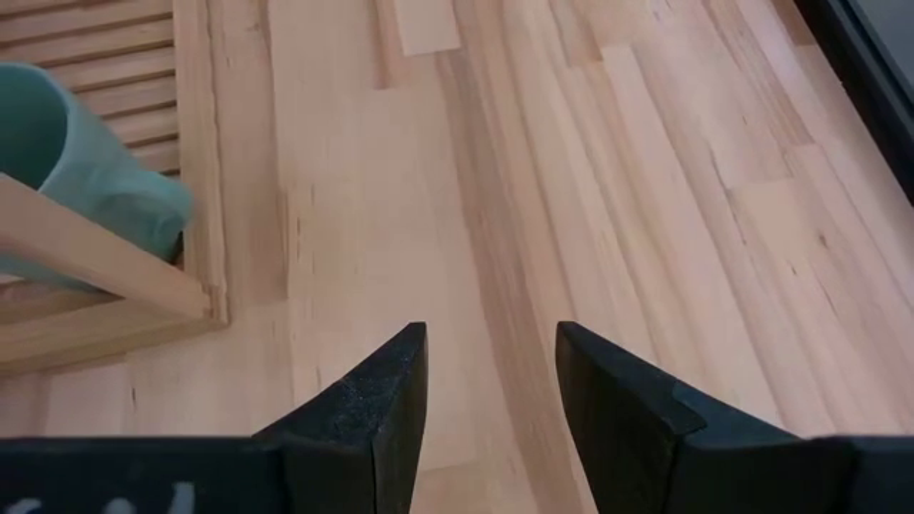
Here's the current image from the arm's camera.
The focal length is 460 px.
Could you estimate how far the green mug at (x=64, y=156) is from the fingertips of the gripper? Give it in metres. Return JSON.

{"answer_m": 0.192}

